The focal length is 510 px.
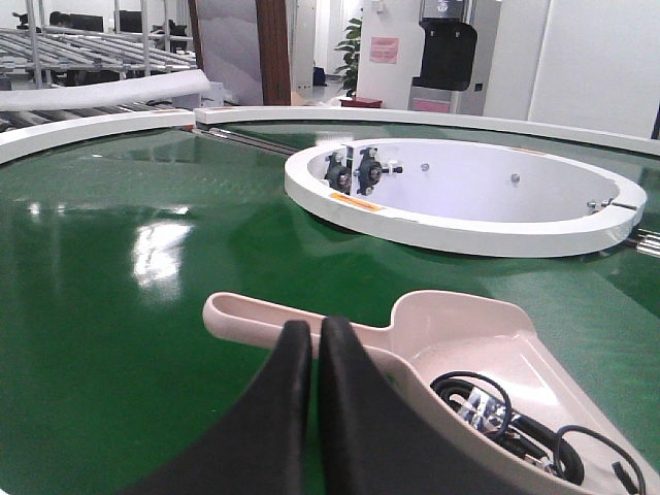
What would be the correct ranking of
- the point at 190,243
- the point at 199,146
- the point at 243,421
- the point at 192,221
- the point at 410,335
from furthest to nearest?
the point at 199,146, the point at 192,221, the point at 190,243, the point at 410,335, the point at 243,421

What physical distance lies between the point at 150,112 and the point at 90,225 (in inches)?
28.57

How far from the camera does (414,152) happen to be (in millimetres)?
1144

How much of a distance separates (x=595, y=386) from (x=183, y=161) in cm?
79.9

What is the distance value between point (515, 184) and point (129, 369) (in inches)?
37.07

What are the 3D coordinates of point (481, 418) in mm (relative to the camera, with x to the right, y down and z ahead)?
(105, 122, 326)

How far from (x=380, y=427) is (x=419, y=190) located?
1.107 metres

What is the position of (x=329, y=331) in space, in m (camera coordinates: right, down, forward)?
(0.003, 0.026, 0.124)

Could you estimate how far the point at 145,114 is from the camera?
126.3 centimetres

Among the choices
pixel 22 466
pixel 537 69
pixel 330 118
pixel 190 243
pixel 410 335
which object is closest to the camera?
pixel 22 466

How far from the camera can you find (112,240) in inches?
23.90

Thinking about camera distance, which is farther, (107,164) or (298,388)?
(107,164)

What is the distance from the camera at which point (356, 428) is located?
0.257ft

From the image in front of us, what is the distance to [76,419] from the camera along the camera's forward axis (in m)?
0.333

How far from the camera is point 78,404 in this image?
34.6 centimetres

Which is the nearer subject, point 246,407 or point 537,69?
point 246,407

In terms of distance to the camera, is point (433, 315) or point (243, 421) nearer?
point (243, 421)

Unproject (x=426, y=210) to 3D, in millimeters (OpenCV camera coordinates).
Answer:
(251, -35, 1157)

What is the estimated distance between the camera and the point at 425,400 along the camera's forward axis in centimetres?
29.3

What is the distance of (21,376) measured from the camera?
1.212 feet

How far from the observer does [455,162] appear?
45.21 inches

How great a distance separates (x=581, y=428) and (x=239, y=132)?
1.142 metres

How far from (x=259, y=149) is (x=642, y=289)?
2.624 feet
